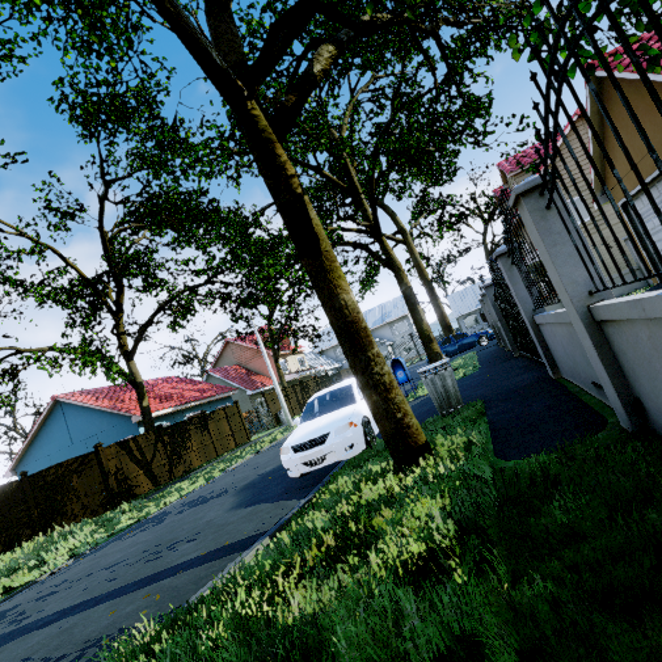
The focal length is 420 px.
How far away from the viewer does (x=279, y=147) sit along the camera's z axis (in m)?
4.83

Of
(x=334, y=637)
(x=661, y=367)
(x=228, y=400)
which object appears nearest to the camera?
(x=334, y=637)

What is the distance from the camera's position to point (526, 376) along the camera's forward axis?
8477 millimetres

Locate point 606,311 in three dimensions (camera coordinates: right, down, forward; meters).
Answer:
(2.25, -0.17, 3.29)

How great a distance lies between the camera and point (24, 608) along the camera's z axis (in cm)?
737

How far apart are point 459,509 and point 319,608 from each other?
137cm

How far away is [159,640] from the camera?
12.1 feet

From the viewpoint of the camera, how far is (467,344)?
992 inches

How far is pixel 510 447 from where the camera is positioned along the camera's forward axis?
4.76m

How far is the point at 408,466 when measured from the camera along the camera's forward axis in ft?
17.3

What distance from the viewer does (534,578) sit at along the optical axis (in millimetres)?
2366

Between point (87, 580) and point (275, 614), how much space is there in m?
6.37

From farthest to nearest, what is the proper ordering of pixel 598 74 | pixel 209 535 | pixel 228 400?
pixel 228 400, pixel 598 74, pixel 209 535

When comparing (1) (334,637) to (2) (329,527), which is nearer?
(1) (334,637)

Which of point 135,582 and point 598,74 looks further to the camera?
point 598,74

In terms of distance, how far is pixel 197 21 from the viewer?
1148 cm

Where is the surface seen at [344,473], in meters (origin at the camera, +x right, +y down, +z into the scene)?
(0.23, 2.29, 6.89)

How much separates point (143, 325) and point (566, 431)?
20488 mm

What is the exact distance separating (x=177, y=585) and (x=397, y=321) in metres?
54.6

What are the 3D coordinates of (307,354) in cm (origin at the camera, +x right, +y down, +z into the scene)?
(-312, 314, 5896)

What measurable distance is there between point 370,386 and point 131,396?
27.4 m

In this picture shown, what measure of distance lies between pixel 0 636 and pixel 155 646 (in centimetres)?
487

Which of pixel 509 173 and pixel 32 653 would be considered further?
pixel 509 173
